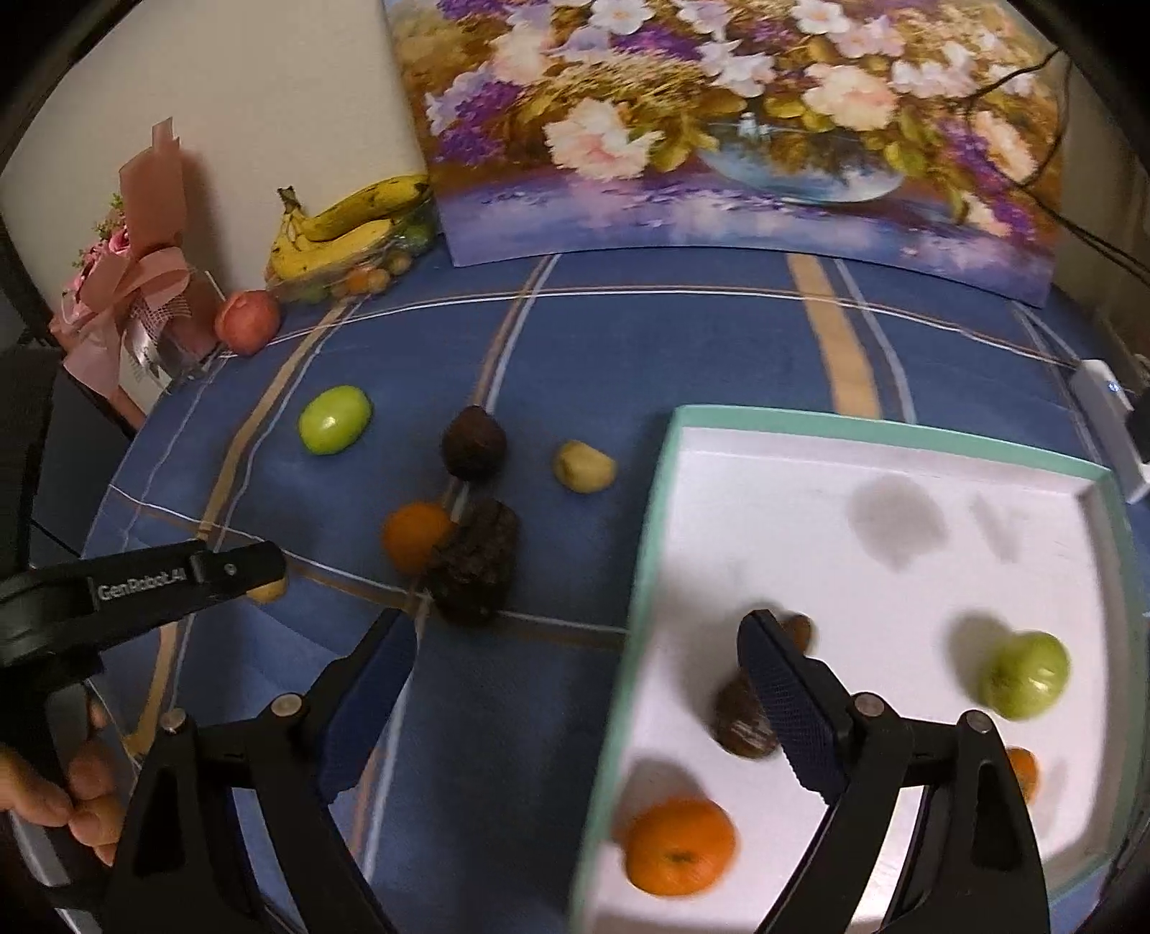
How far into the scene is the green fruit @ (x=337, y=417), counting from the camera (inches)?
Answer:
The camera is 10 inches from the green fruit @ (x=337, y=417).
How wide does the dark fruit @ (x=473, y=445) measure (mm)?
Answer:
About 34 millimetres across.
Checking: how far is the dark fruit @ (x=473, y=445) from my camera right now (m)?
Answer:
Looks like 0.21 metres.
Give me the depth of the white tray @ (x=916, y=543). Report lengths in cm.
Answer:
Estimated at 15 centimetres.
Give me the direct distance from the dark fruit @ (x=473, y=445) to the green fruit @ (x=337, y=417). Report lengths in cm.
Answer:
Just about 11 centimetres.
